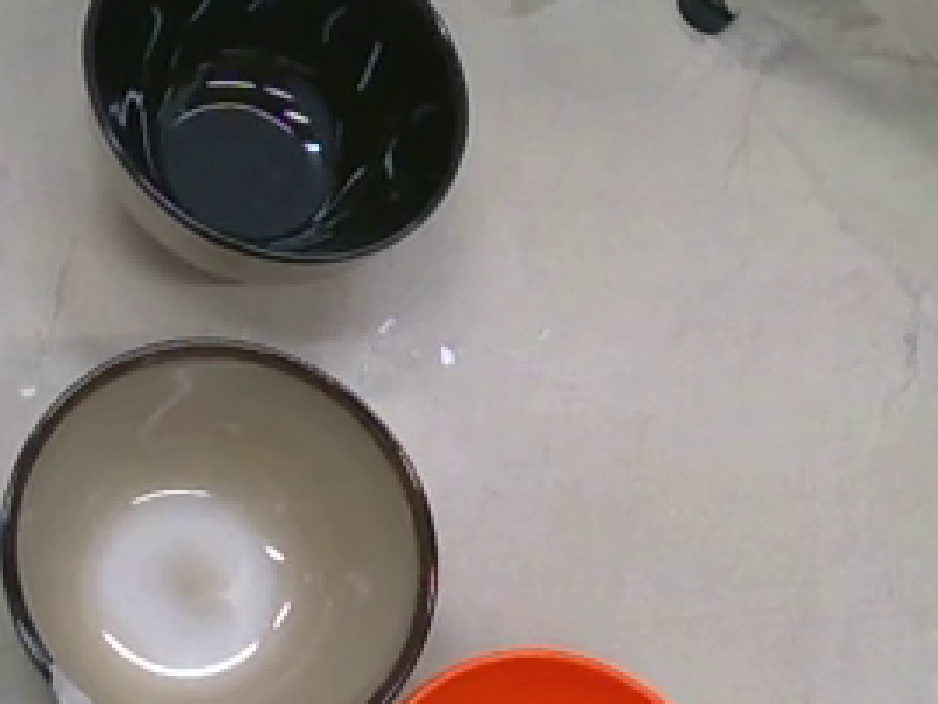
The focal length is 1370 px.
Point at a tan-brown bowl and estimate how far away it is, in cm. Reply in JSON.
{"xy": [218, 548], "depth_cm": 39.1}
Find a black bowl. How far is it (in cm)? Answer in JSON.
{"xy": [281, 99], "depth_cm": 42.8}
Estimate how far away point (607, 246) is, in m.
0.471
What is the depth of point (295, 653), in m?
0.381
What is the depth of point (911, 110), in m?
0.530
